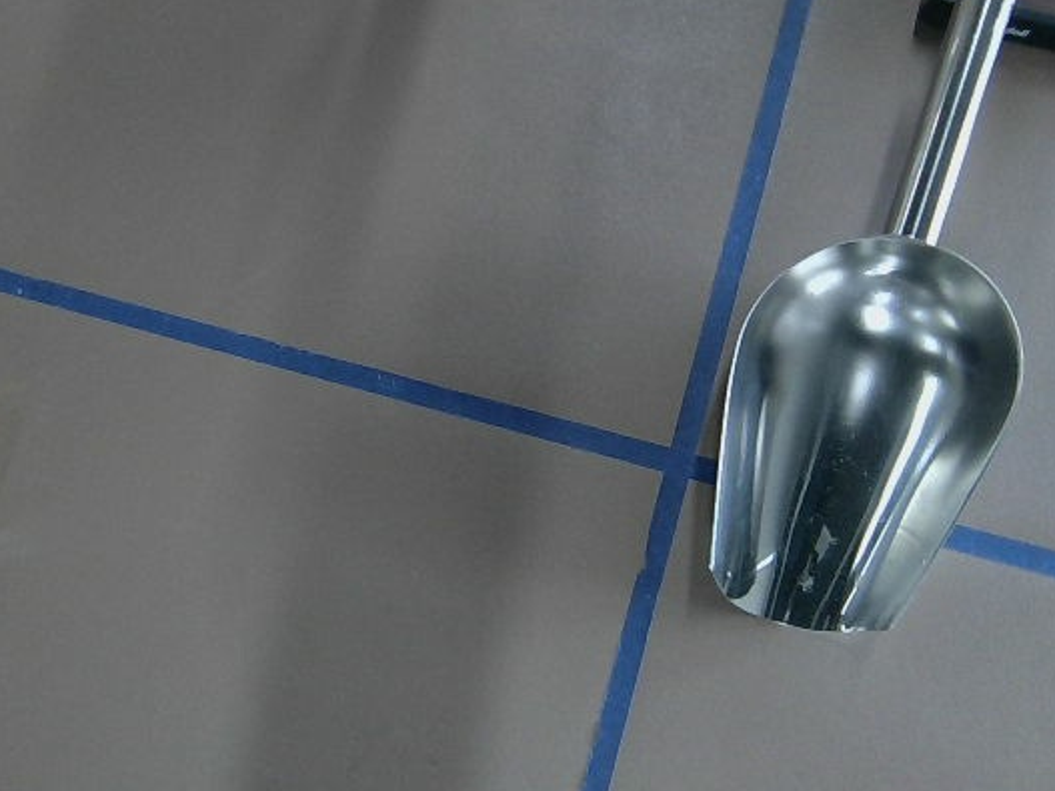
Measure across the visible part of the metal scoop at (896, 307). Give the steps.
Physical span ≈ 8.1 cm
Opposite edges: (798, 265), (1019, 359)
Span in the image = √((1019 − 798)² + (359 − 265)²) = 240 px
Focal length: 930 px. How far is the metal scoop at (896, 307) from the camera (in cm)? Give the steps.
Distance = focal length × physical span ÷ span in the image = 930 × 8.1 ÷ 240 = 31.4 cm
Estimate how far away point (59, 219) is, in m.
0.399
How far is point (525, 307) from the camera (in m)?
0.378
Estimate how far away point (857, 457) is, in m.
0.335
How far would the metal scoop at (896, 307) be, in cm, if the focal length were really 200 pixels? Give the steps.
Distance = focal length × physical span ÷ span in the image = 200 × 8.1 ÷ 240 = 6.8 cm
